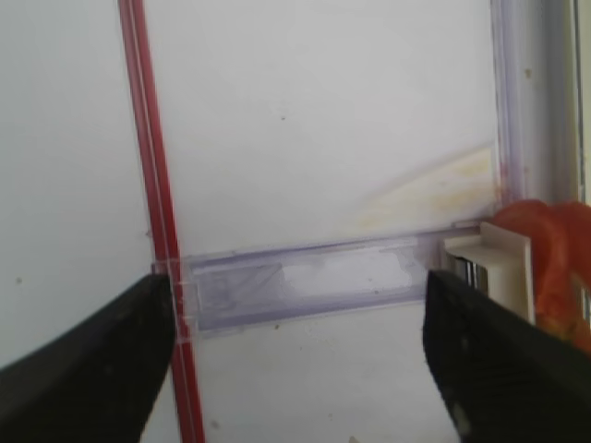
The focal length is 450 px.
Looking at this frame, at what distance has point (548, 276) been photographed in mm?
166

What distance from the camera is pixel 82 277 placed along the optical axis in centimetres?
20.6

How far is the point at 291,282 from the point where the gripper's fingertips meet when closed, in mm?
95

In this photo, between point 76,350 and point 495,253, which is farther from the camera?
point 495,253

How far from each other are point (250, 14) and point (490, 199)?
0.462ft

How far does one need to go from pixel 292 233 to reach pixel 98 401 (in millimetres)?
138

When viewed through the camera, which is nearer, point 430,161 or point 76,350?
point 76,350

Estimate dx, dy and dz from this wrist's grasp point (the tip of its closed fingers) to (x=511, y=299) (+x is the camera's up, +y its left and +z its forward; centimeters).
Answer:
(-1.0, -8.0, 5.2)

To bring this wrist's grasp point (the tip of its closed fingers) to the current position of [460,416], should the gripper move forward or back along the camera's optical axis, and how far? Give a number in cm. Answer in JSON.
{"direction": "back", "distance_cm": 2.1}

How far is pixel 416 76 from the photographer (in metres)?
0.209

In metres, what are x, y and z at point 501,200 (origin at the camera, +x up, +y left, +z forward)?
(0.000, -0.099, 0.219)

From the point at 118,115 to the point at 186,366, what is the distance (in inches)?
4.72

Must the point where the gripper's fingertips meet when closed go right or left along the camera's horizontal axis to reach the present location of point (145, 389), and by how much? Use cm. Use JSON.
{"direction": "left", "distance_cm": 3.5}

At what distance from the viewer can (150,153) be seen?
0.665ft

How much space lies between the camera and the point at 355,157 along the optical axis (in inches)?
8.30

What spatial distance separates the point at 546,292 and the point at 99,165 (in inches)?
7.41

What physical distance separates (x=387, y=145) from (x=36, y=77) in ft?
0.515

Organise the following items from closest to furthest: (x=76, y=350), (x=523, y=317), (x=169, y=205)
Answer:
1. (x=76, y=350)
2. (x=523, y=317)
3. (x=169, y=205)

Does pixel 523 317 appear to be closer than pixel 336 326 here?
Yes

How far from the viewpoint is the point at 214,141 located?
0.671ft

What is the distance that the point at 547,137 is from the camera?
21.6 cm

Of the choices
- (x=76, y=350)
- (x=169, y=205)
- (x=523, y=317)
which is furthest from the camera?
(x=169, y=205)

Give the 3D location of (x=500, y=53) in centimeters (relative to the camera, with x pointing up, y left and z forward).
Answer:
(6.8, -9.4, 21.1)

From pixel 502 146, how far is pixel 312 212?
0.096 metres

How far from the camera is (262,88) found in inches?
8.02

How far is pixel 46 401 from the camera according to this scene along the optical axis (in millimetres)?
63

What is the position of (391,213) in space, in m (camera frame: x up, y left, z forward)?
(-0.007, -0.045, 0.215)
